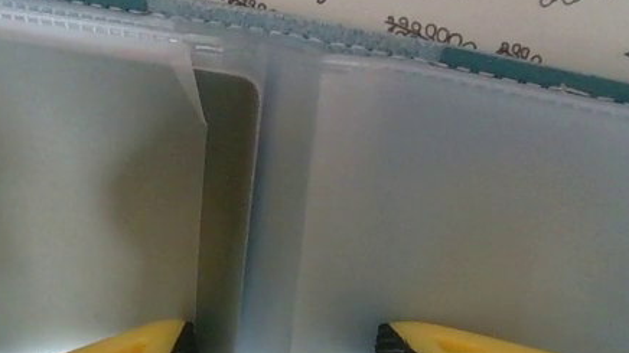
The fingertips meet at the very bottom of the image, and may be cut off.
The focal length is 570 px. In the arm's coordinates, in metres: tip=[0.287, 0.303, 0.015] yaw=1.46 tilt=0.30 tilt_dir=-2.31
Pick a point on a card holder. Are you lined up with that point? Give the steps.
Card holder: pixel (375, 188)
Spot straight below the gripper: (295, 343)
Gap right in the picture ≈ 0.013 m
Gap up in the picture ≈ 0.029 m
Picture right, in the arm's axes = (cos(yaw), sin(yaw)) = (cos(1.46), sin(1.46)) = (0.111, 0.994)
Picture up, in the arm's axes = (-sin(yaw), cos(yaw)) = (-0.994, 0.111)
Move = gap right * picture right + gap up * picture up = 0.013 * (0.111, 0.994) + 0.029 * (-0.994, 0.111) = (-0.027, 0.016) m
New position = tip + move = (0.287, 0.303) + (-0.027, 0.016) = (0.260, 0.319) m
Length of the move = sqrt((-0.027)^2 + 0.016^2) = 0.031 m
Lined up (within 0.02 m)? 0.031 >= 0.02, so no
